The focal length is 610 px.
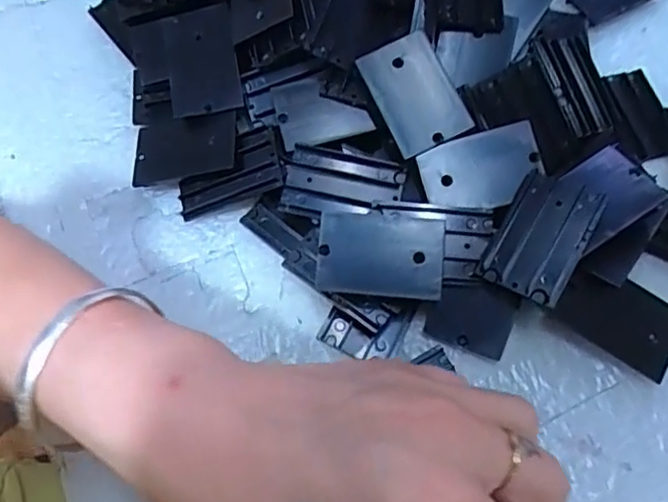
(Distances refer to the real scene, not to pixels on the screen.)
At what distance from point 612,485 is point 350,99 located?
21.0 cm

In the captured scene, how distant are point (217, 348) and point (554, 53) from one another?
225 mm

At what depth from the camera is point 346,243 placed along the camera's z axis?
0.274m

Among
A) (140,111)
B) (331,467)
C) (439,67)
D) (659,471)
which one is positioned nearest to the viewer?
(331,467)

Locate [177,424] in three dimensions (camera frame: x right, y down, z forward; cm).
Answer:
(-4.3, 4.8, 16.8)

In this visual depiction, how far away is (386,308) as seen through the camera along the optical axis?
278 mm

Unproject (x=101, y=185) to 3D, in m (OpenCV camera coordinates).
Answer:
(-0.119, -0.034, 0.311)

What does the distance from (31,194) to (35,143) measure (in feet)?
0.098

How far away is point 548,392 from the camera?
27.2cm

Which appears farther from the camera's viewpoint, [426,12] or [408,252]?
[426,12]

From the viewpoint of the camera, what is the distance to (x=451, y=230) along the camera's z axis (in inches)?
10.74

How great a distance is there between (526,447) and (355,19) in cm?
21.4

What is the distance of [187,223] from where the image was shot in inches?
12.07

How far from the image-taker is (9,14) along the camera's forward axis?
0.359 m

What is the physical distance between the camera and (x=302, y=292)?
29.1 centimetres

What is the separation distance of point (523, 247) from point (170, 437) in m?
0.169

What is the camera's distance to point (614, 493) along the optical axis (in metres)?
0.255

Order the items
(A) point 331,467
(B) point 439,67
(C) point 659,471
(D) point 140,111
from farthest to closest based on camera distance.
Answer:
(D) point 140,111
(B) point 439,67
(C) point 659,471
(A) point 331,467

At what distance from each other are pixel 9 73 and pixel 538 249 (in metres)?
0.298

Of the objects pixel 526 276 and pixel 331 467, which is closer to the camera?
pixel 331 467

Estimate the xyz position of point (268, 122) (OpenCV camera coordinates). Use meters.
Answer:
(-0.033, -0.066, 0.312)

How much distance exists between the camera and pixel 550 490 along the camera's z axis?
189 millimetres

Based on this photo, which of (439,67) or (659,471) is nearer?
(659,471)
